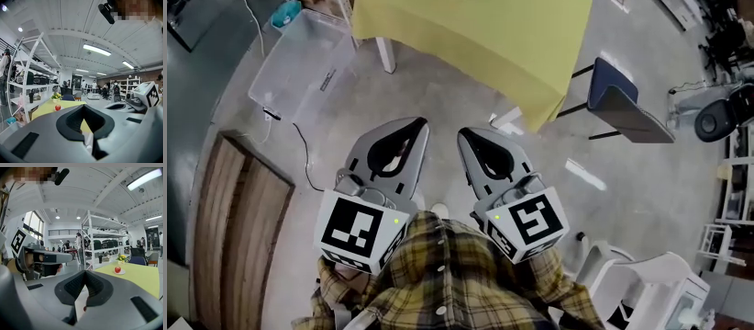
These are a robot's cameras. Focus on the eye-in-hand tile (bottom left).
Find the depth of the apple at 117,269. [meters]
0.5 meters.
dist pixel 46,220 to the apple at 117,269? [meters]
7.7 meters.
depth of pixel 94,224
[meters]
1.5 meters.
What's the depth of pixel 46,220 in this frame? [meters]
4.9 meters.
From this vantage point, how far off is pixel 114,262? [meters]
0.8 meters.
